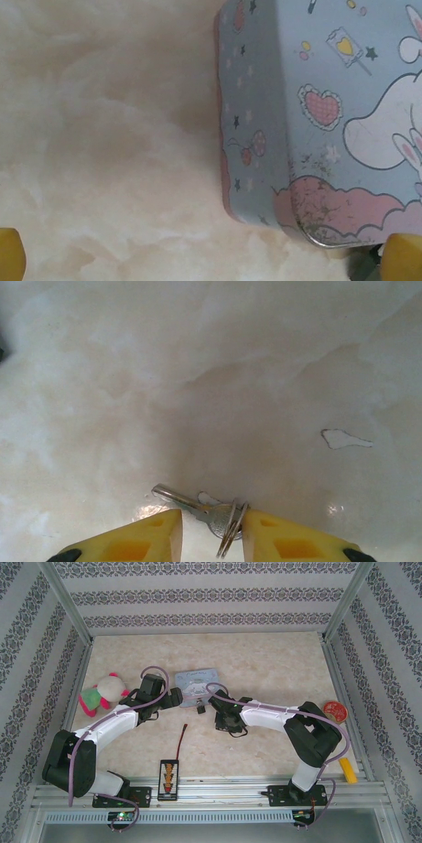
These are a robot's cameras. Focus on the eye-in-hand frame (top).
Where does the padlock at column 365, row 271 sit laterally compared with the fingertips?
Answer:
right 8.7 centimetres
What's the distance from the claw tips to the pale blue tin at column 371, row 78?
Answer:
9.7 centimetres
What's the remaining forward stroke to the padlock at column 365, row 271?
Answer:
6.7 centimetres
